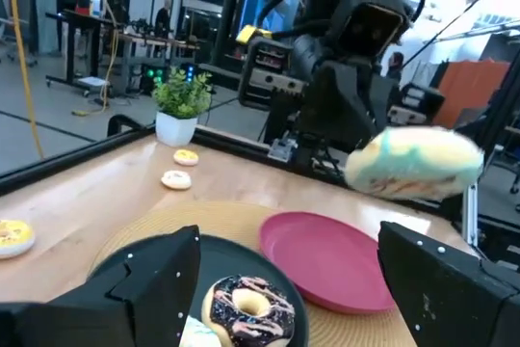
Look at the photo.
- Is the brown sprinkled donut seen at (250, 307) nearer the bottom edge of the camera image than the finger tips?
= Yes
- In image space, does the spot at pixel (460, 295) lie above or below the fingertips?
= Below
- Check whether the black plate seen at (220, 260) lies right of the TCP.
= No
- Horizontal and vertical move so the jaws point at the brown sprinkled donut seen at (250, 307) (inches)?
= left: 0.7 / down: 5.8
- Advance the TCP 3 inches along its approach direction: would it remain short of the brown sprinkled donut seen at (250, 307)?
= Yes
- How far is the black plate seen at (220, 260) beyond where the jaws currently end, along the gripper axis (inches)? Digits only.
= 8.0
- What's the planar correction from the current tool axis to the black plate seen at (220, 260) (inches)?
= left: 2.1 / down: 6.1
